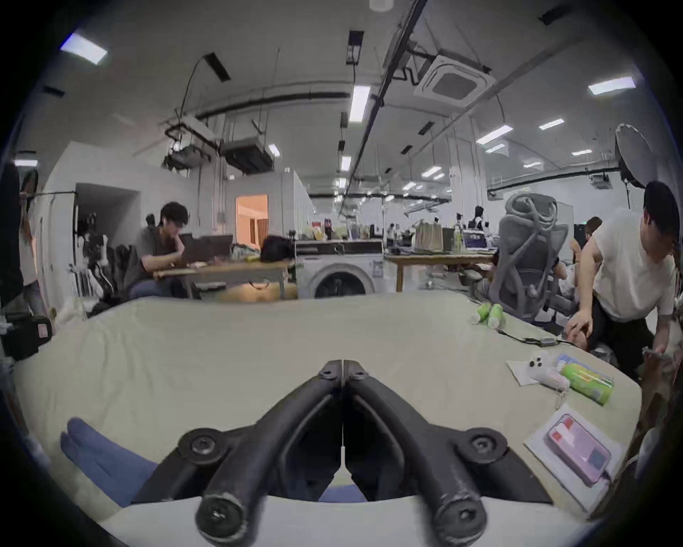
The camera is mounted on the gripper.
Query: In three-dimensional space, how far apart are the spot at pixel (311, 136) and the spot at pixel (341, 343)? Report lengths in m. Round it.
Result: 8.1
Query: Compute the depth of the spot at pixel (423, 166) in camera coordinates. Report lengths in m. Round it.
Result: 7.1
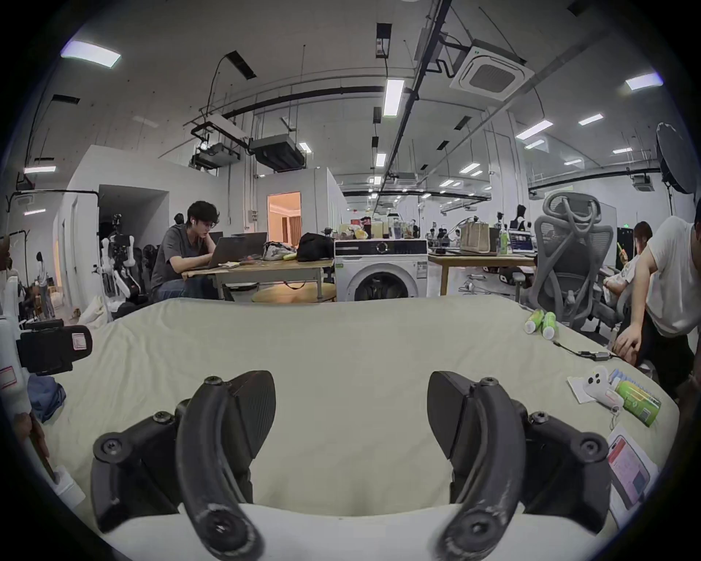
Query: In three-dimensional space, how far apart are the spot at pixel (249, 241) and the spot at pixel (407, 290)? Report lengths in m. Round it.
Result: 1.2
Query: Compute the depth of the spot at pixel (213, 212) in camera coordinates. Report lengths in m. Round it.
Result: 1.2
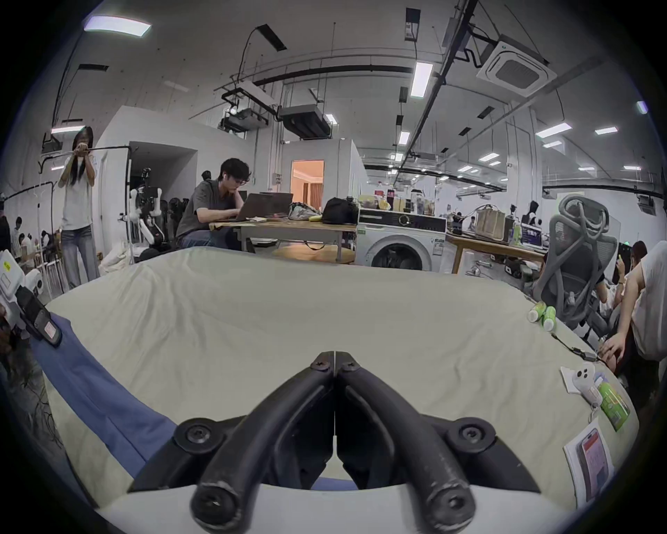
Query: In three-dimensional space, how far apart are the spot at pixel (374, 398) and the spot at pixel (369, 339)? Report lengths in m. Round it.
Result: 0.4
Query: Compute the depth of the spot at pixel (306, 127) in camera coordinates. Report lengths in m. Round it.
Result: 4.6
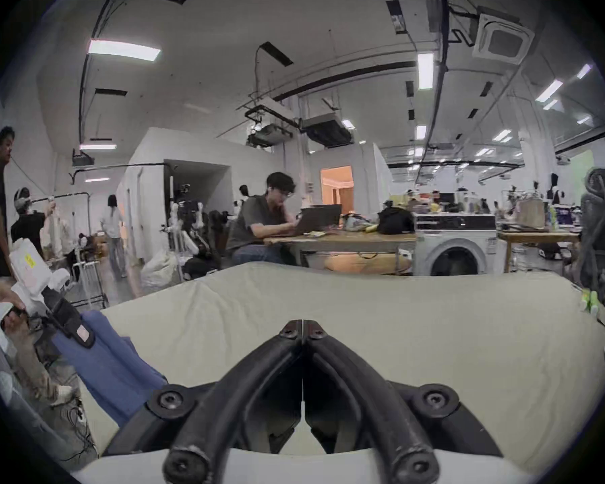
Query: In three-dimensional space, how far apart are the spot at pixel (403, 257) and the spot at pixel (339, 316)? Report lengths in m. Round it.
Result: 0.9
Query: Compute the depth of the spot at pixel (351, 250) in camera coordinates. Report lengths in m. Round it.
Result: 1.2
